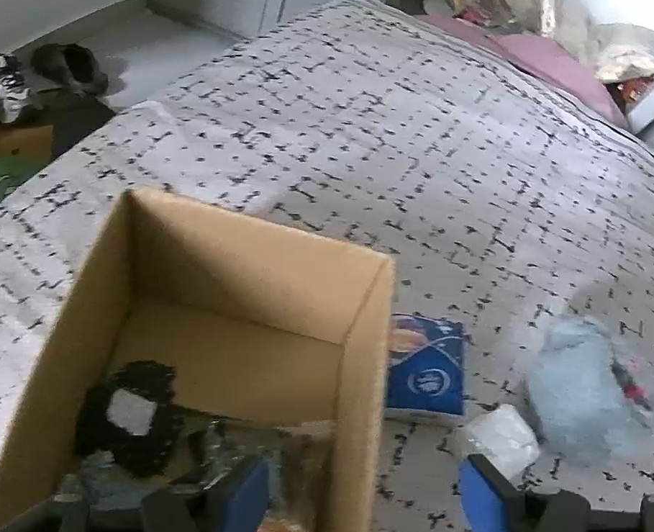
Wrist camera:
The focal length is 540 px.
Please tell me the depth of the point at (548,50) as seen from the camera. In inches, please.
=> roughly 30.2 in
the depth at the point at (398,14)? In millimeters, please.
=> roughly 723 mm
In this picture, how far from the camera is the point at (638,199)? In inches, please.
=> roughly 22.1 in
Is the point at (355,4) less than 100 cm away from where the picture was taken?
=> yes
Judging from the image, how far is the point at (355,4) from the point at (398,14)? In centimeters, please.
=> roughly 6.3 cm
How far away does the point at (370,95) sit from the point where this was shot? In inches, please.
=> roughly 22.0 in
